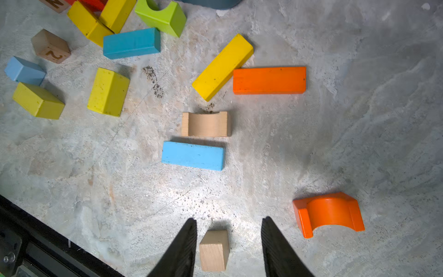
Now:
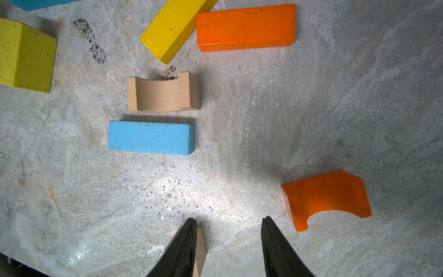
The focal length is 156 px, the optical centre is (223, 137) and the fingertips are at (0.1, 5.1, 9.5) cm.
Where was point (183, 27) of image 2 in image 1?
[223, 78]
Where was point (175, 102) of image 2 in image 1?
[213, 130]
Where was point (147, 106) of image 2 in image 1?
[193, 132]
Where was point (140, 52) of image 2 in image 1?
[189, 92]
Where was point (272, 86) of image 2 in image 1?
[287, 123]
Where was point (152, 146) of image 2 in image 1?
[194, 162]
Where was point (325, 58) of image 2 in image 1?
[329, 104]
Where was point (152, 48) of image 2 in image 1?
[200, 91]
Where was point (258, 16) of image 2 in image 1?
[278, 74]
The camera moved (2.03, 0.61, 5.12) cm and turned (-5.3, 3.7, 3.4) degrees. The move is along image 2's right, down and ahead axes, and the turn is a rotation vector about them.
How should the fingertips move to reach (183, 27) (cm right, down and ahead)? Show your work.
Same point in image 1: (223, 78)
Lens distortion: small
With the camera's turn undone = (223, 78) rotated by (5.3, -3.7, -3.4) degrees = (209, 61)
Disparity in y = 61 - 27 = 34 px
Pixels from centre = 61 - 137 = -76 px
Depth = (focal length * move down - pixels from centre * move ahead) / disparity = (156 * 0.61 - (-76) * 5.12) / 34 = (95.16 - (-389.12)) / 34 = 484.28 / 34 = 14.2 cm
Right of the camera ~ -3.7 cm
Down from the camera ~ -9.4 cm
From the fingertips = (right, down, depth) - fingertips = (-3.7, -9.4, 14.2) - (0.1, 5.1, 9.5) = (-3.8, -14.5, 4.7) cm
Would closing now pinch that exact spot? no
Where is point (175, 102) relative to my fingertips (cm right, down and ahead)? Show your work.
Same point in image 1: (213, 130)
Lens distortion: small
With the camera's turn undone = (213, 130) rotated by (5.3, -3.7, -3.4) degrees = (202, 116)
Disparity in x = 202 - 175 = 27 px
Pixels from centre = 202 - 223 = -21 px
Depth = (focal length * move right - pixels from centre * move ahead) / disparity = (156 * 2.03 - (-21) * 5.12) / 27 = (316.68 - (-107.52)) / 27 = 424.2 / 27 = 15.7 cm
Right of the camera ~ -4.8 cm
Down from the camera ~ -3.3 cm
From the fingertips = (right, down, depth) - fingertips = (-4.8, -3.3, 15.7) - (0.1, 5.1, 9.5) = (-4.9, -8.4, 6.2) cm
Would closing now pinch that exact spot? no
